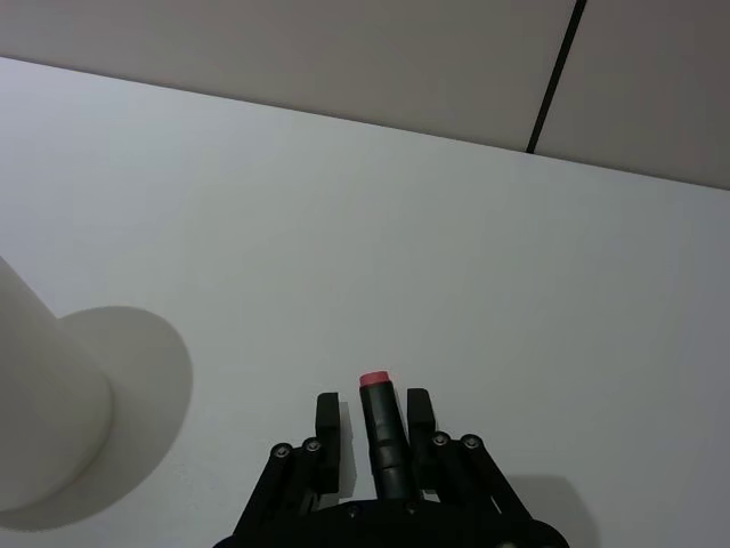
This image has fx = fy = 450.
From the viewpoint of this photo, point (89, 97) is 32.1 cm away.
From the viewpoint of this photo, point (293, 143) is 28.9 cm away.
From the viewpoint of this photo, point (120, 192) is 27.8 cm away.
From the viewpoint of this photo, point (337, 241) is 25.3 cm away.
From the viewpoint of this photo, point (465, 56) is 24.4 cm away.
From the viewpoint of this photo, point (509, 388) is 20.8 cm away.
